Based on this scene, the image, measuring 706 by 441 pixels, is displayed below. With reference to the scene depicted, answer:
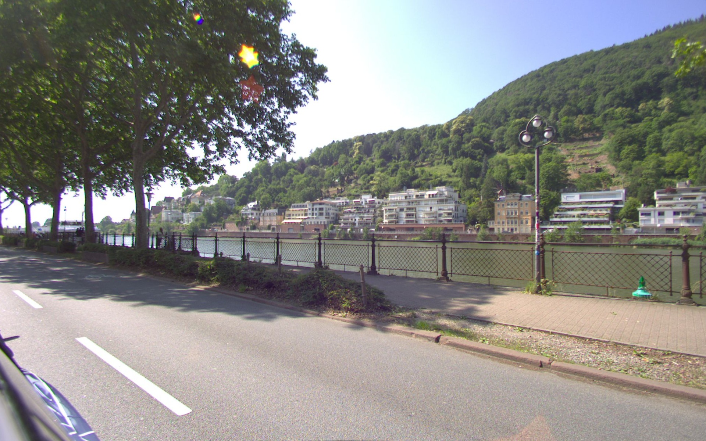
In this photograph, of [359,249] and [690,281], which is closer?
[690,281]

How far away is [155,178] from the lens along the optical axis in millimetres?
36680

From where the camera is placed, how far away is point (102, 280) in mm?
11364

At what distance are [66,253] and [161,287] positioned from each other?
1760 centimetres

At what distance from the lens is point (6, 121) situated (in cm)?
2972

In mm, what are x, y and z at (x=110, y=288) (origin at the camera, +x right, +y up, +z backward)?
(-6291, -1789, -9734)

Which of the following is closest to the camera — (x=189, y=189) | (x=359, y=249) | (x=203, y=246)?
(x=359, y=249)

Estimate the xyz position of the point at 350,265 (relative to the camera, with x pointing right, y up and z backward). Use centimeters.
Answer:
(12, -154, -1255)

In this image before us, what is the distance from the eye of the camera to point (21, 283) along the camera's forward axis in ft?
33.7

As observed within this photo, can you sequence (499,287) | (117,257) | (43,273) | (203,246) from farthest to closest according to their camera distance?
(203,246), (117,257), (43,273), (499,287)

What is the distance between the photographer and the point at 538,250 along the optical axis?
808 cm

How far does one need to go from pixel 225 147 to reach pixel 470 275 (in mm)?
19274

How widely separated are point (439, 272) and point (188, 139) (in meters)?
24.8

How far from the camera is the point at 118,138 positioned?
27954 mm

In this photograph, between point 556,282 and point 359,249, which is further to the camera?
point 359,249

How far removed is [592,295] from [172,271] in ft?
38.6

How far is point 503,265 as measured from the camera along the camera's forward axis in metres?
9.23

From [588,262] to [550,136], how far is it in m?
2.78

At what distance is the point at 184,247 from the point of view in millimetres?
20847

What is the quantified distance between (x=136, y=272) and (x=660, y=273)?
50.7 feet

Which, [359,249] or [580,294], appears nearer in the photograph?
[580,294]

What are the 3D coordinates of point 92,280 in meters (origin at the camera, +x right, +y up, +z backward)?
(-7.88, -1.85, -11.32)

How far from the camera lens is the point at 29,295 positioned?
27.7 feet
